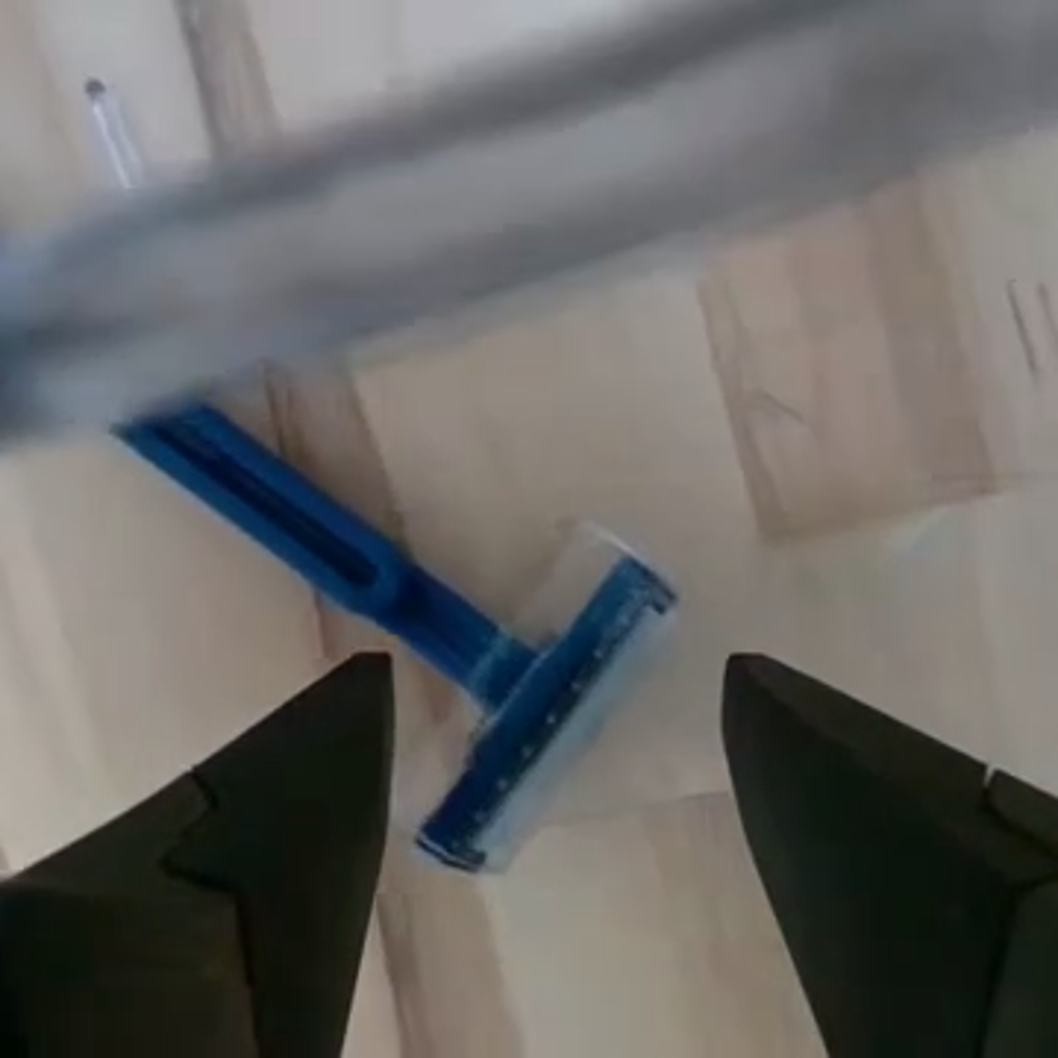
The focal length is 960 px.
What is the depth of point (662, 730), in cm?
12.1
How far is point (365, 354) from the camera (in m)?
0.120
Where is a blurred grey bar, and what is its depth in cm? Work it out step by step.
Pixel: (412, 218)
Opposite edges: (396, 108), (460, 315)
Span in pixels = sqrt((460 - 396)^2 + (315 - 108)^2) = 217 px
Real span: about 2.6 cm
Distance = focal length * real span / span in pixels = 960 * 2.6 / 217 = 11.5 cm
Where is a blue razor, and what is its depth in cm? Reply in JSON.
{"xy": [412, 601], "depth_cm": 11.8}
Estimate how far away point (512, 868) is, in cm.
12.6
